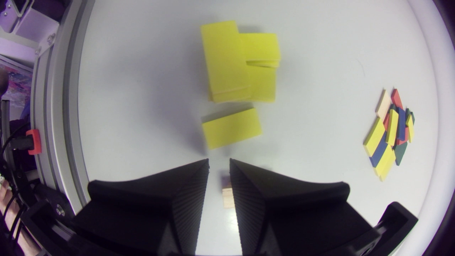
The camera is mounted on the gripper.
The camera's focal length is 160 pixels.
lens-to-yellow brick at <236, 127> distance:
12 centimeters.
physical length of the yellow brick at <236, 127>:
4 centimeters.
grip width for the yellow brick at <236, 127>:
2 centimeters.
